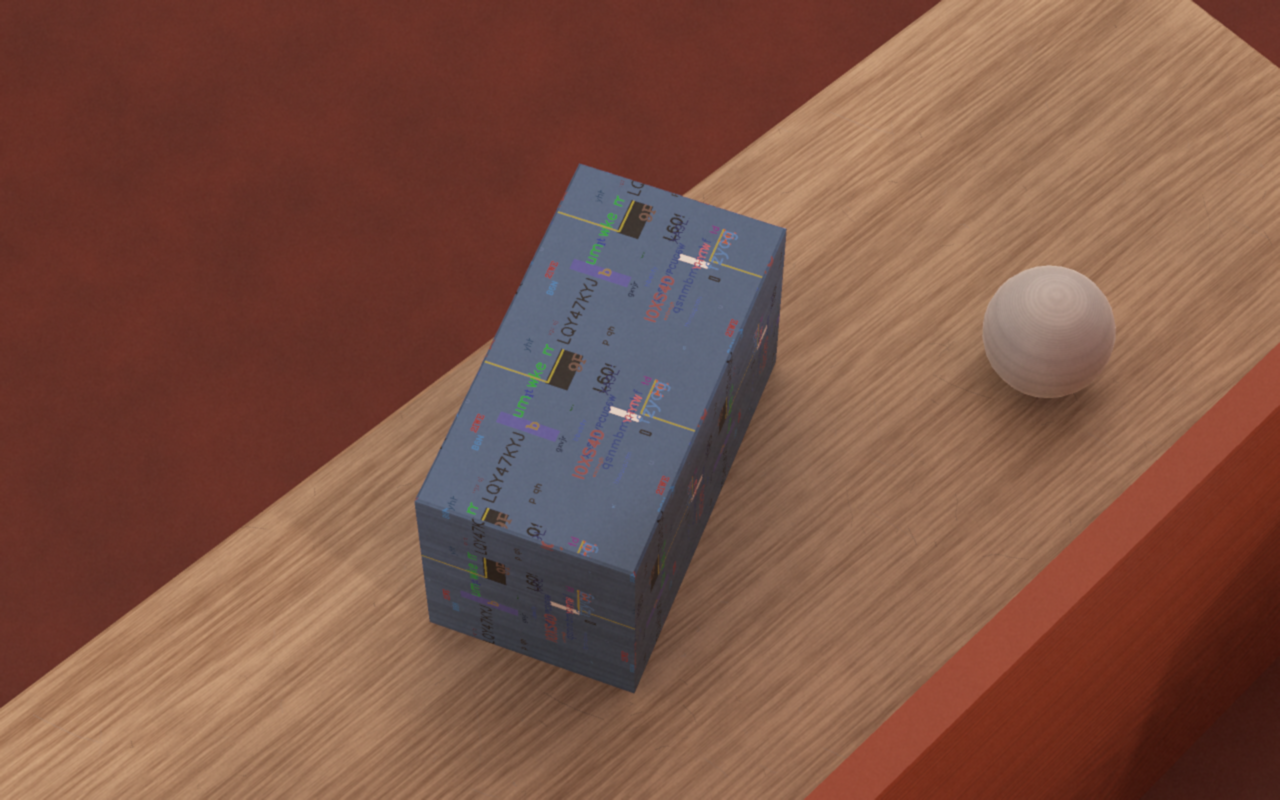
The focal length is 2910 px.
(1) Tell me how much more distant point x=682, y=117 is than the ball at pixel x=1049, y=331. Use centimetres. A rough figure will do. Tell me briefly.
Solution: Roughly 107 centimeters farther from the camera.
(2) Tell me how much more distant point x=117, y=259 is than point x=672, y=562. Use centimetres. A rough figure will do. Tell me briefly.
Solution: Roughly 104 centimeters farther from the camera.
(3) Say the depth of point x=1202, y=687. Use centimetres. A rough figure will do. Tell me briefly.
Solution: Looks like 78 centimeters.
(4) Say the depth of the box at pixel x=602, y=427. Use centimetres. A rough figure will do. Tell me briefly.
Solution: About 80 centimeters from the camera.
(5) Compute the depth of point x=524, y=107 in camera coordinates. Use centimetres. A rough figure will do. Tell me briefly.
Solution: Approximately 193 centimeters.
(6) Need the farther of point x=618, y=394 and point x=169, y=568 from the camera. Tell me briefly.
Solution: The more distant is point x=169, y=568.
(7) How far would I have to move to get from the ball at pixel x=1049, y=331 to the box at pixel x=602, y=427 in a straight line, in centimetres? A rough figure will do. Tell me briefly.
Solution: Roughly 15 centimeters in a straight line.
